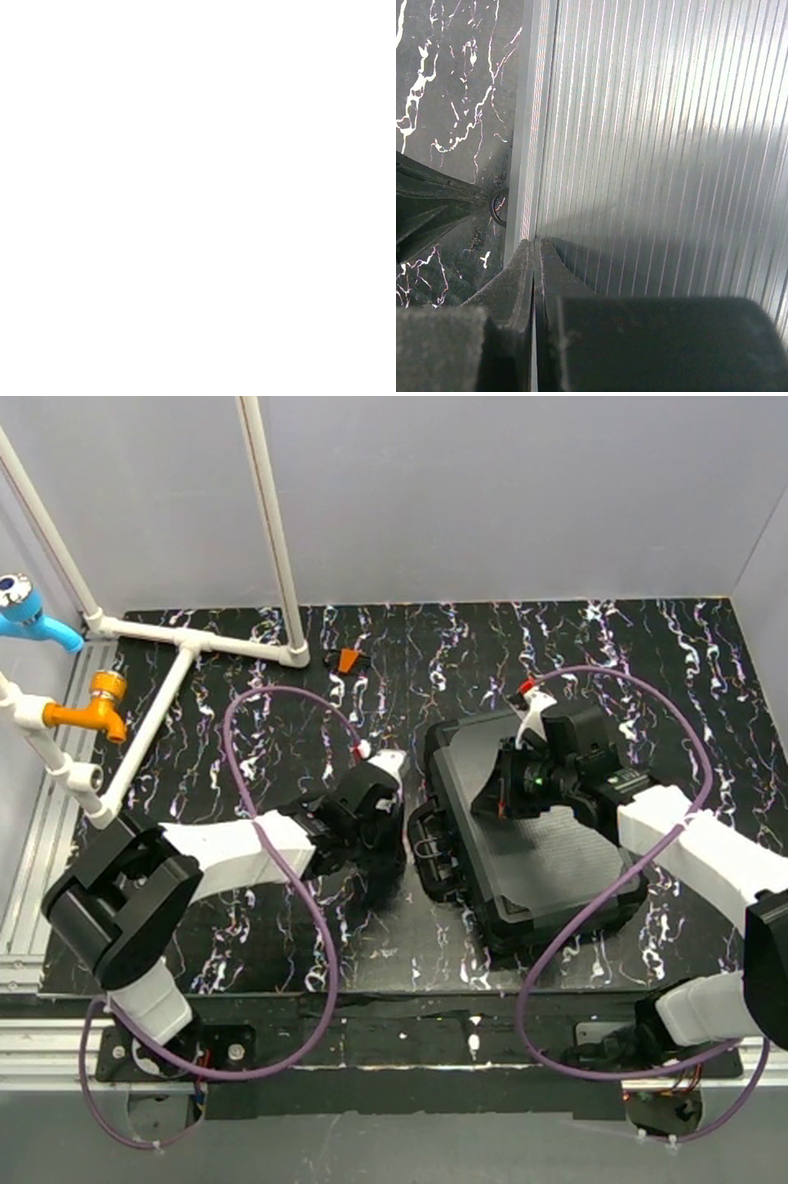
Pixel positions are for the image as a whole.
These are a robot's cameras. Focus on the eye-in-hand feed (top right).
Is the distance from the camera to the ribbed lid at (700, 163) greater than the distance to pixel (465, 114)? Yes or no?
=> No.
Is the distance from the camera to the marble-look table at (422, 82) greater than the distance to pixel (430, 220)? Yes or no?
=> Yes.
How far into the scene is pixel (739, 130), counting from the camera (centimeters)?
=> 12.1 cm.
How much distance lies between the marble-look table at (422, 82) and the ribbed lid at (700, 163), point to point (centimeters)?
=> 26.6 cm.
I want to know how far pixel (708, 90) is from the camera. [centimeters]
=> 12.2 cm.
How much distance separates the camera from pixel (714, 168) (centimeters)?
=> 12.4 cm.
